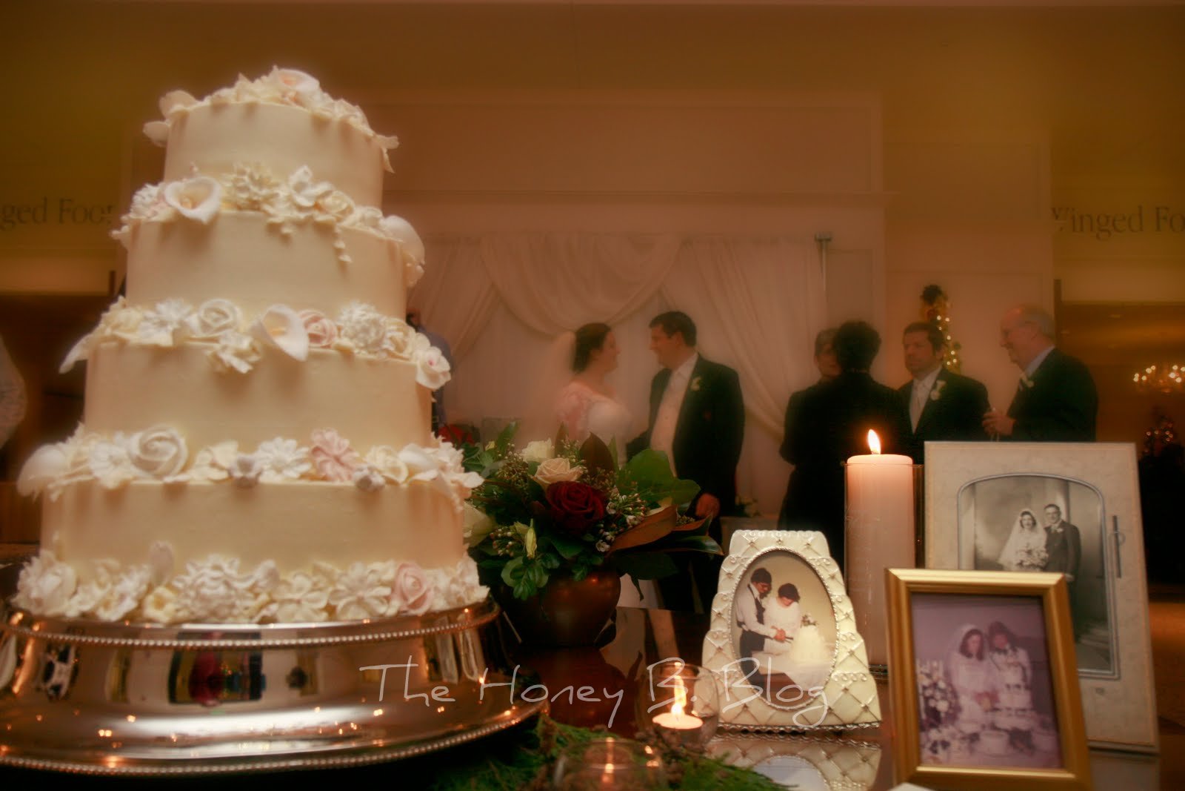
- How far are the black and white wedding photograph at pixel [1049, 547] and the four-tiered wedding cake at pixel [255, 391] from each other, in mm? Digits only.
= 726
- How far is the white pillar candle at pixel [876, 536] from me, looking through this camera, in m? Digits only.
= 1.164
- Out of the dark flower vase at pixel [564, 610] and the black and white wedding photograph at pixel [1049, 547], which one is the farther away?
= dark flower vase
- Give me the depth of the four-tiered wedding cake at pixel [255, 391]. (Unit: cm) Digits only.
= 111.2
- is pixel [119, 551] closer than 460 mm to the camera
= No
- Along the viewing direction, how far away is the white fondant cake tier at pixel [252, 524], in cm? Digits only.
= 108.0
